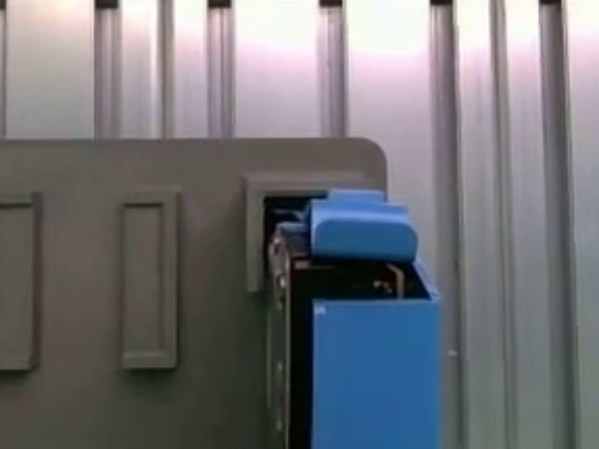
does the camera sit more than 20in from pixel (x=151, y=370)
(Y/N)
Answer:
N
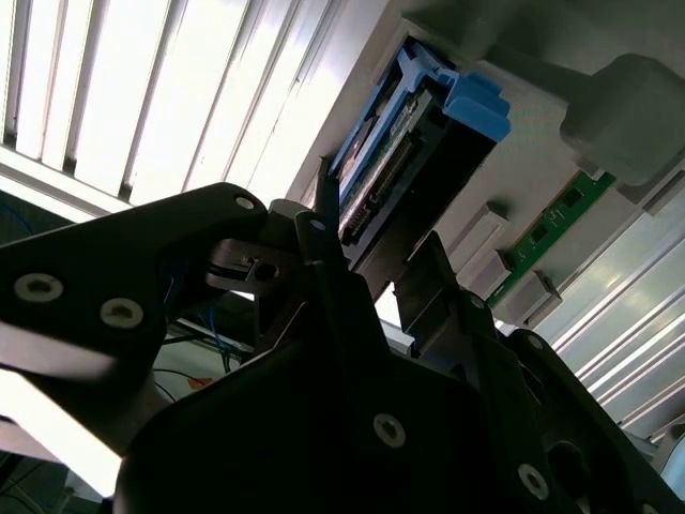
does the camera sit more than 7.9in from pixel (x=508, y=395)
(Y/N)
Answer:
N
